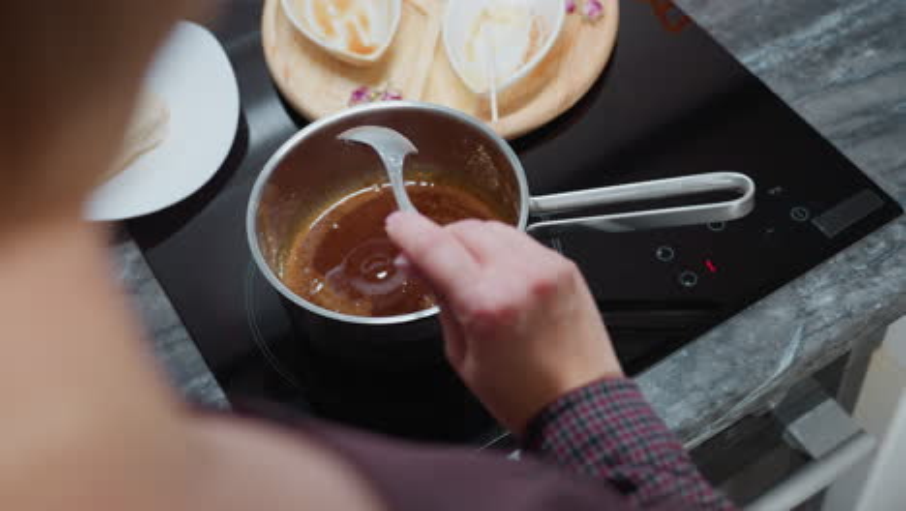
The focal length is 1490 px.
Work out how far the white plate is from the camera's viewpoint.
100.7 cm
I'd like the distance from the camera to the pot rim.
91.6 cm
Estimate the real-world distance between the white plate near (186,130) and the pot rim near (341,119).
14.4 cm
